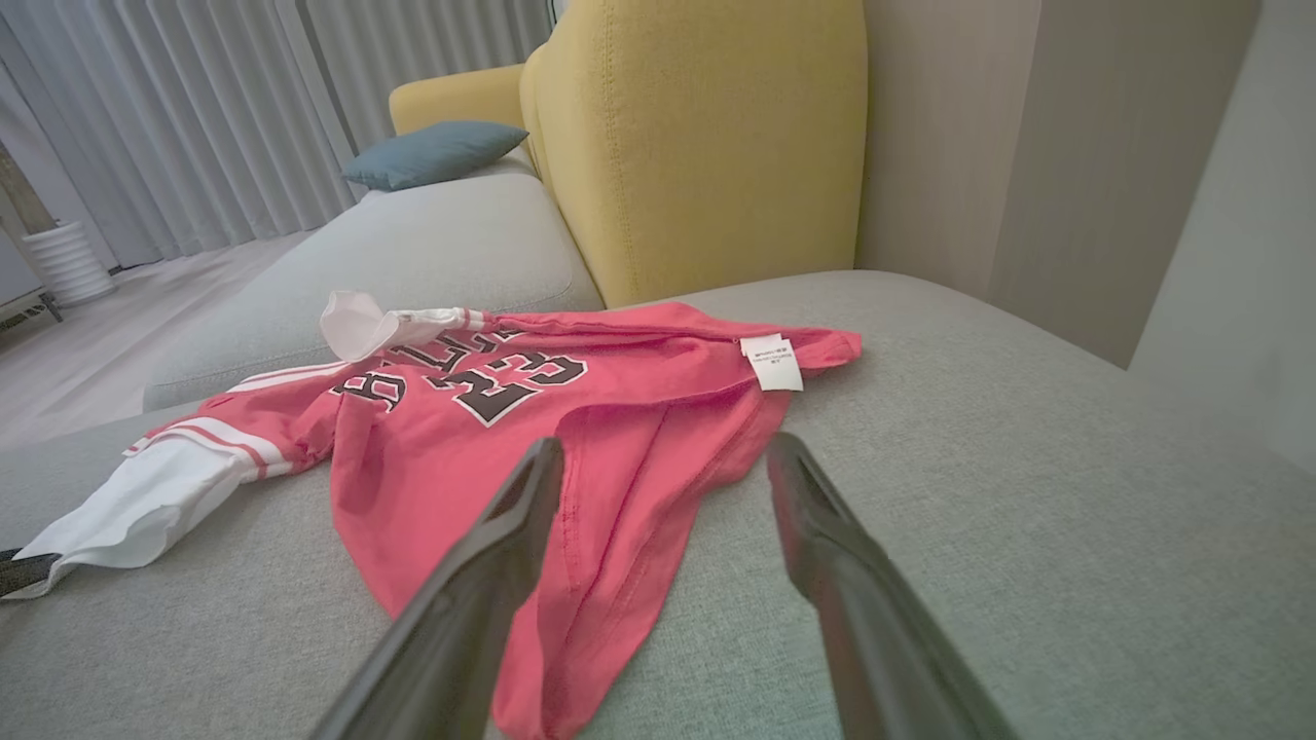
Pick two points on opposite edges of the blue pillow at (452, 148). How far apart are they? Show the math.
True size ≈ 55.1 cm
Edges: (354, 181), (517, 127)
Apparent size = sqrt((517 - 354)^2 + (181 - 127)^2) = 172 px
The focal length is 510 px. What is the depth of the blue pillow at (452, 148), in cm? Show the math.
Depth = focal length * true size / apparent size = 510 * 55.1 / 172 = 163.4 cm
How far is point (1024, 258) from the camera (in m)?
0.47
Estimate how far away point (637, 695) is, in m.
0.17
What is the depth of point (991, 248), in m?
0.46
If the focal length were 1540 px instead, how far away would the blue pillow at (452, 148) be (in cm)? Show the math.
Depth = focal length * true size / apparent size = 1540 * 55.1 / 172 = 493.3 cm
